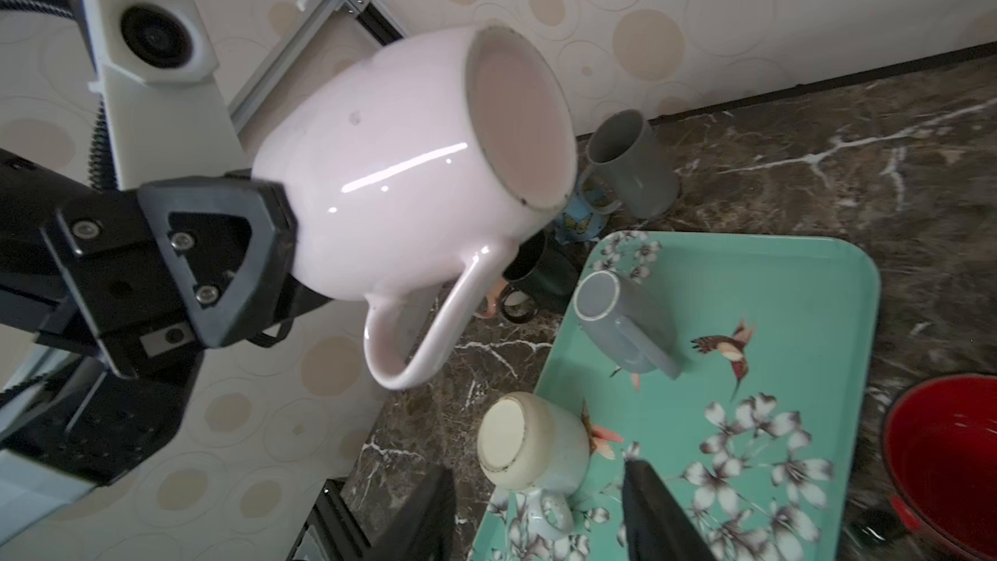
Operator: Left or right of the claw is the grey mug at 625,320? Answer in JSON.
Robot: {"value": "right"}
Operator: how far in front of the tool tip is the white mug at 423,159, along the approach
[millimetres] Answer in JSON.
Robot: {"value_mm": 38}
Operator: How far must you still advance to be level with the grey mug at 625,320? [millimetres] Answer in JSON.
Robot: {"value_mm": 236}
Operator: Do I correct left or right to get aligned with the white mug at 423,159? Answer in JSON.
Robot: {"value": "left"}
